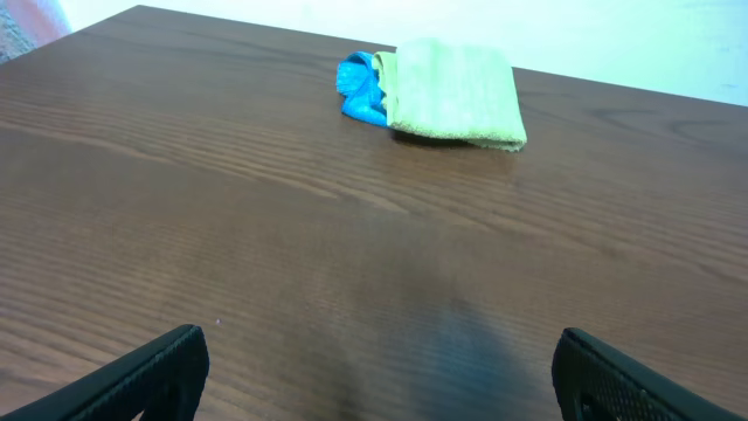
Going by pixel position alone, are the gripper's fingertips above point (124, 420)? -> yes
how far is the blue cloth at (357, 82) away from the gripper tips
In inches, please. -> 15.2
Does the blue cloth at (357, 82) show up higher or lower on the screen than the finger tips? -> higher
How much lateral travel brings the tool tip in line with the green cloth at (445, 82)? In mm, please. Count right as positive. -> +70
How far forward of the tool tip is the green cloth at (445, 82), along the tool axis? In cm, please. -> 33.6
